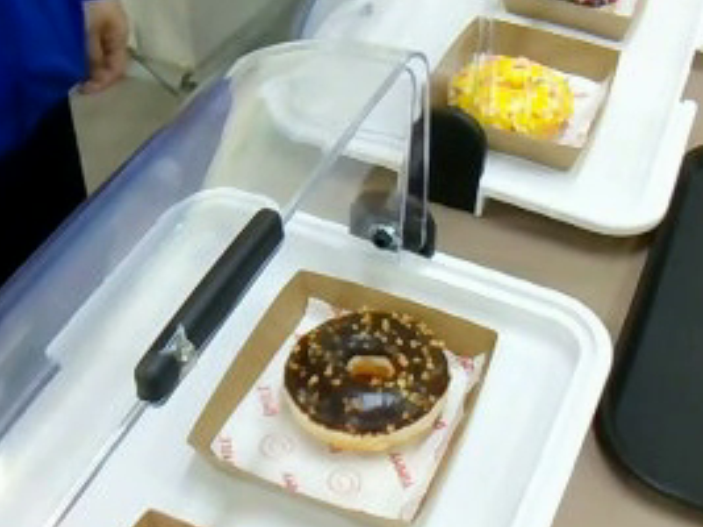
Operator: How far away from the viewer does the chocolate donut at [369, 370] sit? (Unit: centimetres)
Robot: 53.6 cm.
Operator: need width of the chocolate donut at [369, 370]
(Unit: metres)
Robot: 0.091 m.
